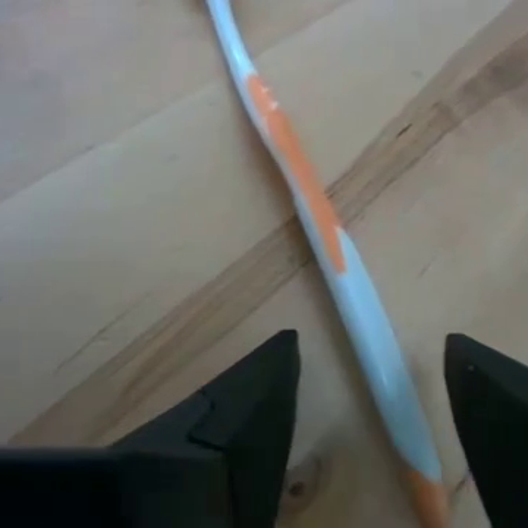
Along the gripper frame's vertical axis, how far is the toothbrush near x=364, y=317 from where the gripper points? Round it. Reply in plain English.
Aligning the fingers with the toothbrush near x=364, y=317, as seen in the wrist camera, takes a vertical move of 1 cm up.

